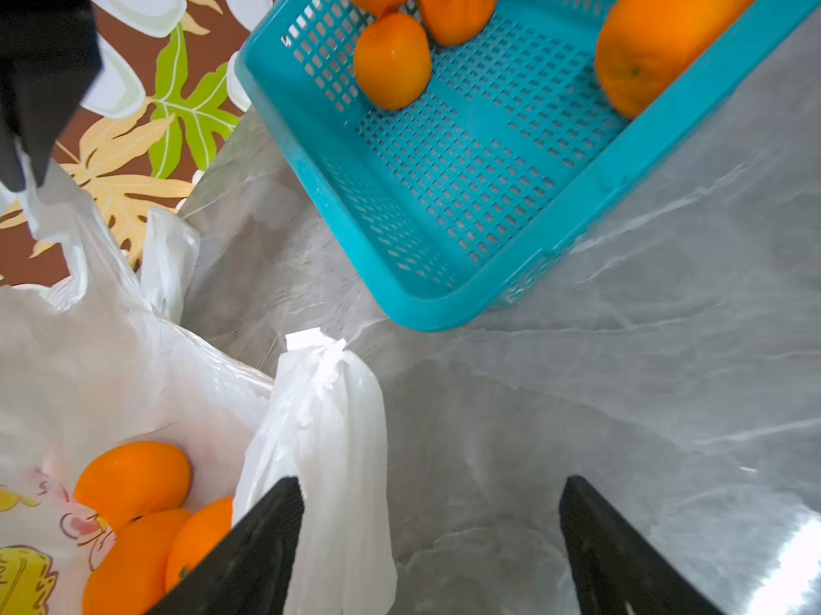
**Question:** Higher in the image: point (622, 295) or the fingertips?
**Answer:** In the image, point (622, 295) appears higher than the fingertips.

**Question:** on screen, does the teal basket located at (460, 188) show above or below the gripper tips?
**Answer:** In the picture, the teal basket located at (460, 188) is above the gripper tips.

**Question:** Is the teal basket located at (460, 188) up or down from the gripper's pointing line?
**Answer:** Move the gripper up.

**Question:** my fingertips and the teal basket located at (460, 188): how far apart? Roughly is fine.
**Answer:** I'd put it at 0.23 meters.

